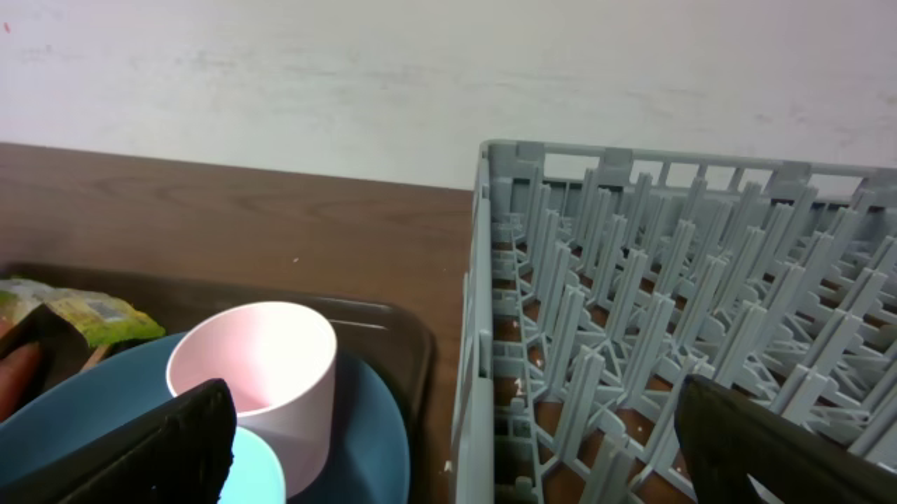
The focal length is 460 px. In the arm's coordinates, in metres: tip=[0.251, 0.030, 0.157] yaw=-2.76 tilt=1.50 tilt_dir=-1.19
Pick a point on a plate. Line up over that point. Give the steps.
Plate: at (114, 392)
Spot straight below the gripper: below the image
Offset right in the image ≈ -0.181 m
Offset up in the image ≈ 0.113 m
Image right, in the arm's axes = (cos(yaw), sin(yaw)) = (cos(-2.76), sin(-2.76)) = (-0.928, -0.372)
Image up, in the arm's axes = (-sin(yaw), cos(yaw)) = (0.372, -0.928)
Move = offset right × image right + offset up × image up = -0.181 × (-0.928, -0.372) + 0.113 × (0.372, -0.928) = (0.210, -0.038) m
Target = tip + move = (0.251, 0.030) + (0.210, -0.038) = (0.461, -0.008) m
Distance to move = √(0.210² + (-0.038)²) = 0.213 m
Lined up already (within 0.02 m)? 0.213 ≥ 0.02, so no
